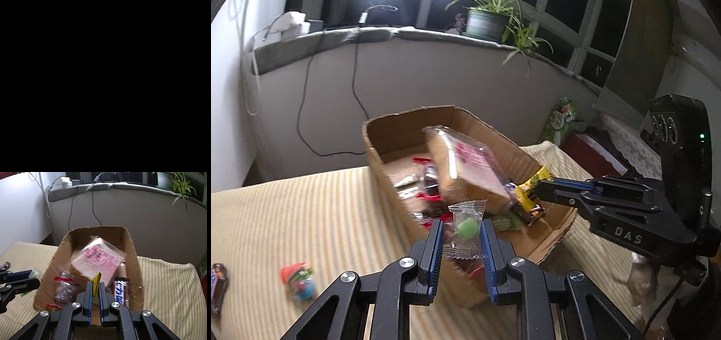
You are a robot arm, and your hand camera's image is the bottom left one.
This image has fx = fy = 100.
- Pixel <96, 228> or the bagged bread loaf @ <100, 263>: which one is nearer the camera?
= bagged bread loaf @ <100, 263>
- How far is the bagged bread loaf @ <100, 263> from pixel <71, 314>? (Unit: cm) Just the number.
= 13.7
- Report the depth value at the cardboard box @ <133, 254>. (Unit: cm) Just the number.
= 21.1
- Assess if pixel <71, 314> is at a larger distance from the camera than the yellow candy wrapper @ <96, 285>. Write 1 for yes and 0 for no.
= 0
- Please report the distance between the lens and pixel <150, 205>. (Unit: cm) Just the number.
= 42.5
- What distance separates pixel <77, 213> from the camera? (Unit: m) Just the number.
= 0.560
